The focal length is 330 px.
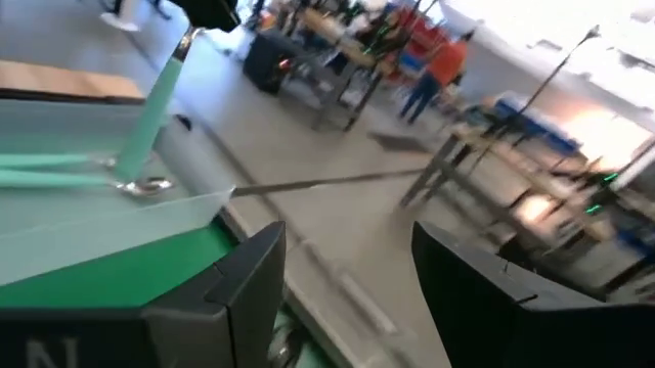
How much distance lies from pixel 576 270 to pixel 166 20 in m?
4.339

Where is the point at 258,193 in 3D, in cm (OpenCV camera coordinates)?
(-40.6, 6.8, 201.3)

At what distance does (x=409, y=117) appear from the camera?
189.36 inches

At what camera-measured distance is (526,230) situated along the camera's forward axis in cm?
225.3

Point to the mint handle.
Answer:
(151,107)

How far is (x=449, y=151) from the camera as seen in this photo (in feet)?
9.453

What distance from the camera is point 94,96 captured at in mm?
534

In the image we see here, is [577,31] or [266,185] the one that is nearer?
[266,185]

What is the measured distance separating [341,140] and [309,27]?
1.141 m

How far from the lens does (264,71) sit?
331.7cm

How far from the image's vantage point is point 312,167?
8.609ft

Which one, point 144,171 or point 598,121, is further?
point 598,121

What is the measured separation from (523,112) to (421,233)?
351.6cm

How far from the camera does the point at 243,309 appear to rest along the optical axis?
6.3 centimetres

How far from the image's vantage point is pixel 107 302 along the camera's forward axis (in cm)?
30.2

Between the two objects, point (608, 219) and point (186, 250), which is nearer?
point (186, 250)

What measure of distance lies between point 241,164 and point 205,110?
65.1cm

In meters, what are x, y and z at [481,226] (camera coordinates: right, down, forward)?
(1.378, 0.391, 2.949)
